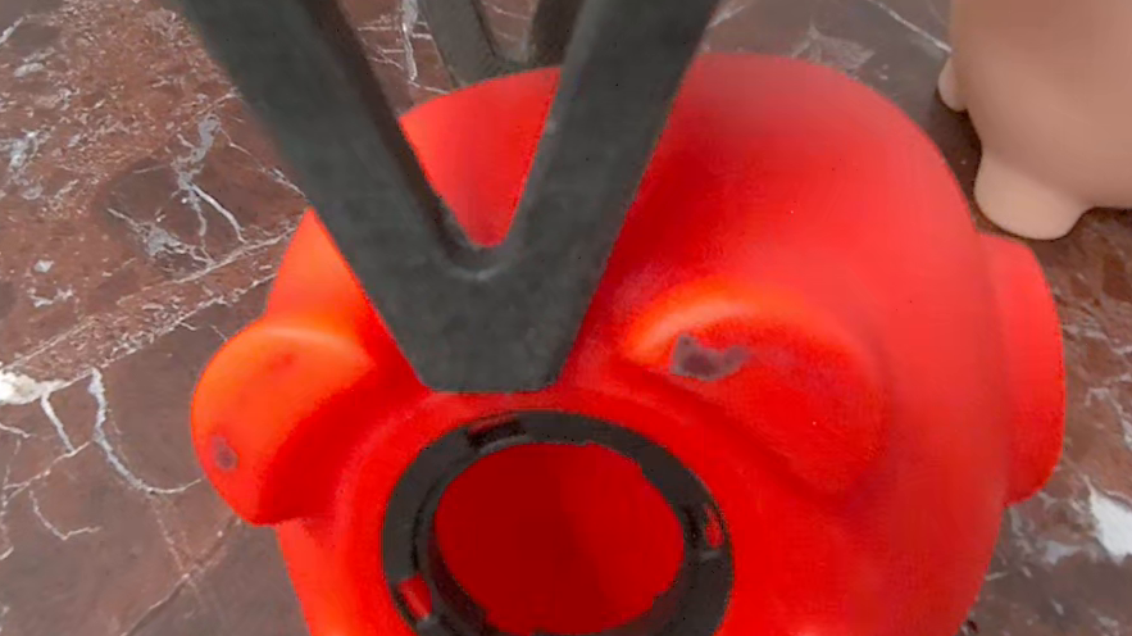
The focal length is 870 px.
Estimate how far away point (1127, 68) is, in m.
0.195
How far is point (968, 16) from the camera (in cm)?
22.7
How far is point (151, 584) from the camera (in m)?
0.179
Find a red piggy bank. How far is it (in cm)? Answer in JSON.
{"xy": [785, 440], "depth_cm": 9.0}
